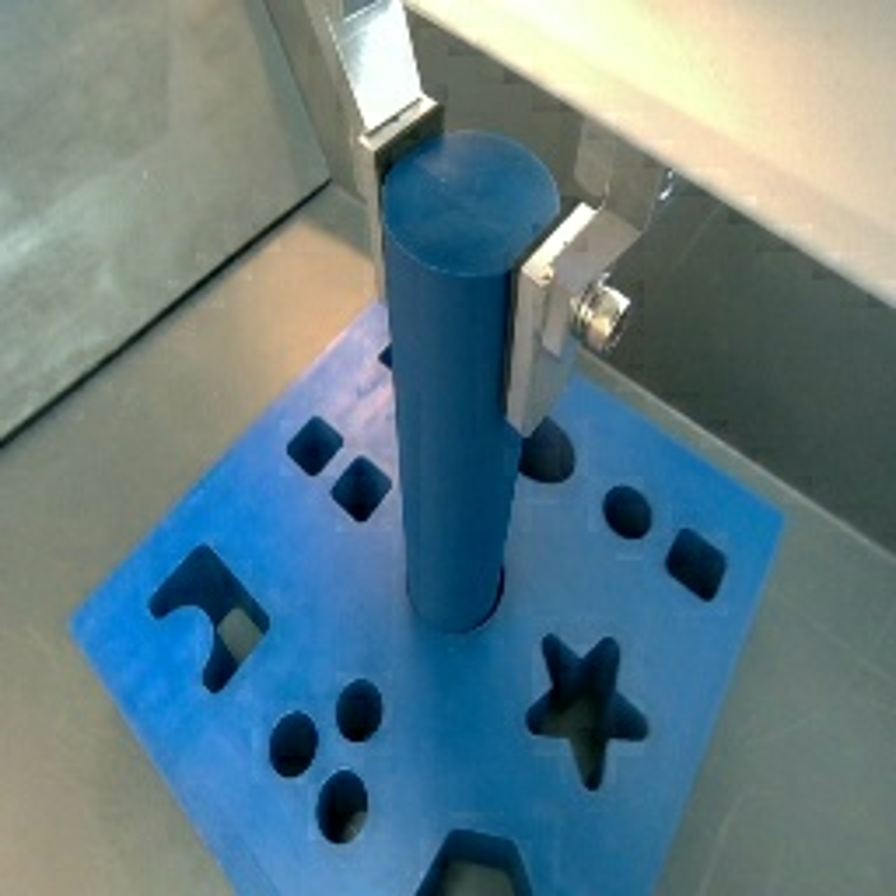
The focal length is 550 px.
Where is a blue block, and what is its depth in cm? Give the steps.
Location: (418, 729)
Opposite edges: (144, 539), (704, 741)
Apparent span = √((704 − 144)² + (741 − 539)²) = 595 px
Real span ≈ 24.1 cm
Depth = focal length × real span ÷ apparent span = 550 × 24.1 ÷ 595 = 22.3 cm
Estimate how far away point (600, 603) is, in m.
0.227
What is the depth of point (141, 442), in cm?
34.0
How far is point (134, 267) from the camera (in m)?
0.383
